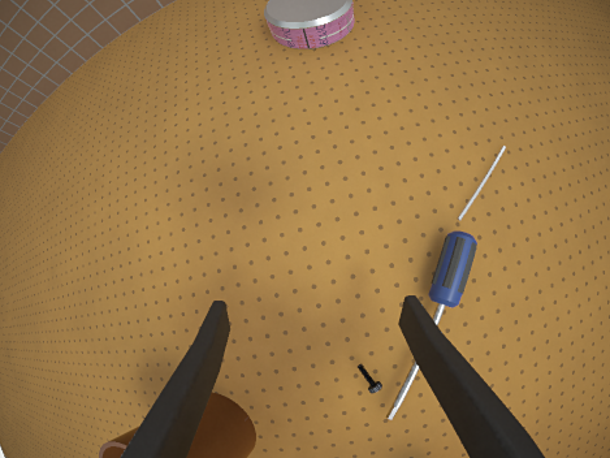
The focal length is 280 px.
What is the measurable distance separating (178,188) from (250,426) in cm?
20.2

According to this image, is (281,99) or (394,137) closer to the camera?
(394,137)

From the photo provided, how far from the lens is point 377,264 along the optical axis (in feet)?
0.59

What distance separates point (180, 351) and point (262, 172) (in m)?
0.16

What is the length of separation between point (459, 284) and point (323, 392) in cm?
11.5

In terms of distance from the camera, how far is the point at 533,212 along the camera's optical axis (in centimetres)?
16.2

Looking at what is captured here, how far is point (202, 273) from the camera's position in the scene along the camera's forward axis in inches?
8.03

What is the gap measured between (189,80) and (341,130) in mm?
177

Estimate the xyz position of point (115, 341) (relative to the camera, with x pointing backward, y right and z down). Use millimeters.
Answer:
(-210, -182, 109)

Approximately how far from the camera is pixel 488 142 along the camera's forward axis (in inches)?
7.02

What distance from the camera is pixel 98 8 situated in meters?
0.30

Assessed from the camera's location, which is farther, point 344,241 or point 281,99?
point 281,99

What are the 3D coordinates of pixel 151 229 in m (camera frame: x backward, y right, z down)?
(-0.222, -0.136, 0.001)

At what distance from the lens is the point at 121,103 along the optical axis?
270mm

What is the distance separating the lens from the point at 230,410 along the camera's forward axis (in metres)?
0.17

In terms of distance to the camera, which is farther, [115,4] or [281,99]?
[115,4]

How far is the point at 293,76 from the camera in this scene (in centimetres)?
22.2
